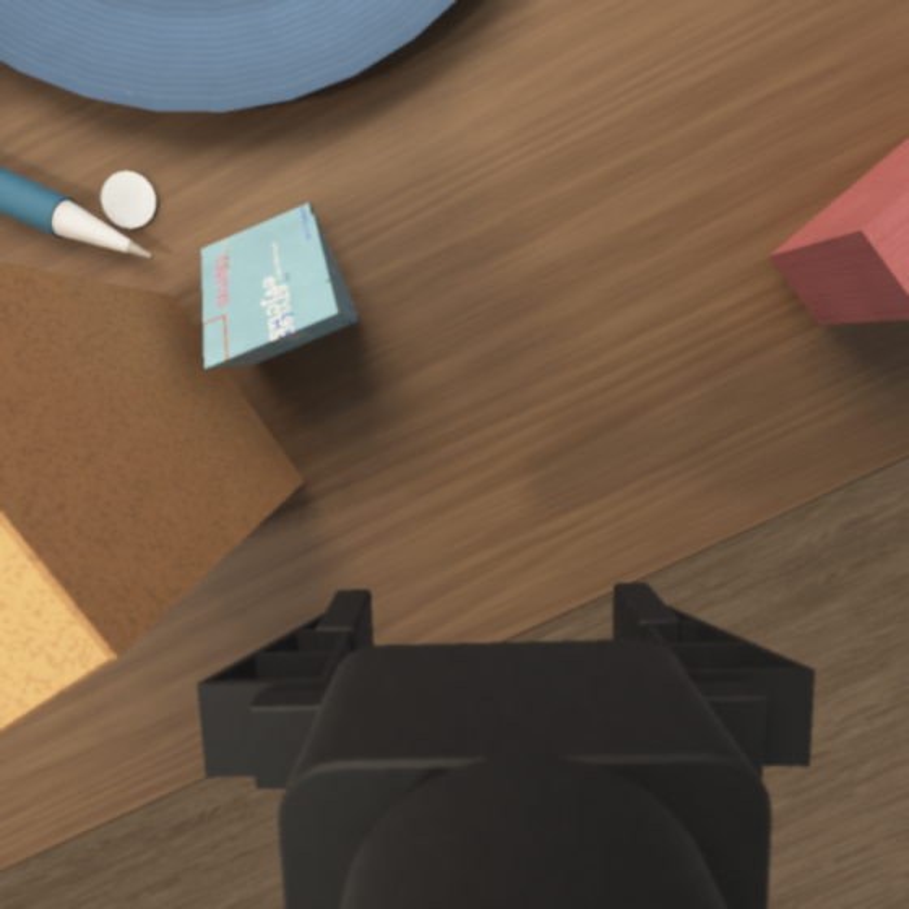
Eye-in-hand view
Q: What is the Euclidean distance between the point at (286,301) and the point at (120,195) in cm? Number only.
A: 8.0
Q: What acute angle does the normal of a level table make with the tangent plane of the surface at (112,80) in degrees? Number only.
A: 82
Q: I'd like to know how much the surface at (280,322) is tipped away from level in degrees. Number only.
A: 48
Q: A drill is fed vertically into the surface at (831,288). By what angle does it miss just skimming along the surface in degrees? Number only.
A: 0
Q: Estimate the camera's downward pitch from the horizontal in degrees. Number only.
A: 80
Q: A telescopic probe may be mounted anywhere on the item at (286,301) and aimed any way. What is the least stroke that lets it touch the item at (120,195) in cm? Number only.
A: 1.8
